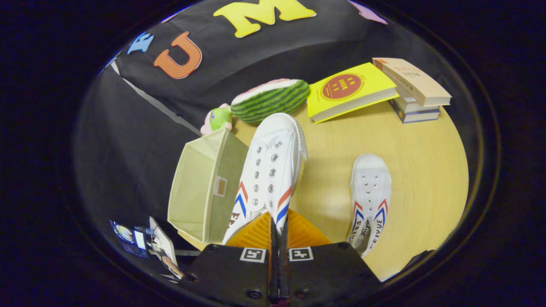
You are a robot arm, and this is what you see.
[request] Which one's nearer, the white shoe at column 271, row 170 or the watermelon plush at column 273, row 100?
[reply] the white shoe
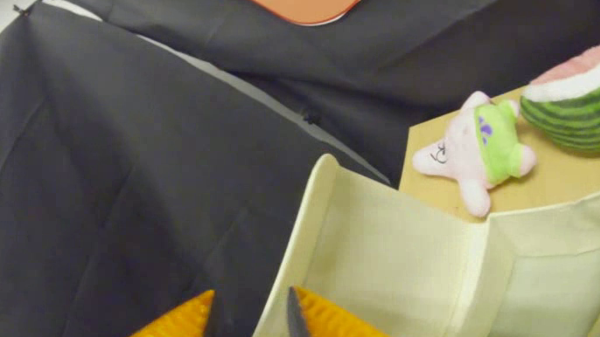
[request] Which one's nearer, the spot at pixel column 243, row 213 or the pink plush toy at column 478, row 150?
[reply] the pink plush toy at column 478, row 150
